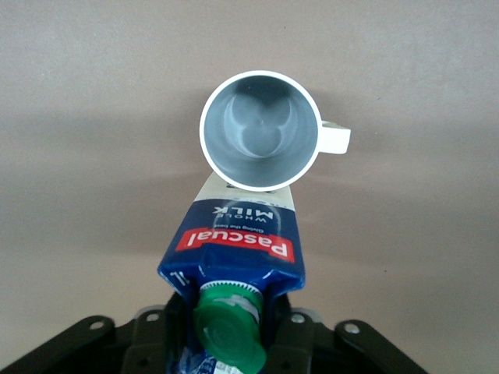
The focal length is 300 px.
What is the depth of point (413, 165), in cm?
29.9
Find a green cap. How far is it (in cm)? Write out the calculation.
Location: (231, 336)
Endpoints: (195, 331), (259, 326)
Size in pixels = sqrt((259 - 195)**2 + (331 - 326)**2) = 64 px
True size ~ 2.8 cm
Depth = focal length * true size / size in pixels = 300 * 2.8 / 64 = 13.1 cm
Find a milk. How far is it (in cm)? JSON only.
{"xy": [238, 241], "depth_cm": 14.6}
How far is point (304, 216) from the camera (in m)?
0.320
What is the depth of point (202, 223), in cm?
16.3
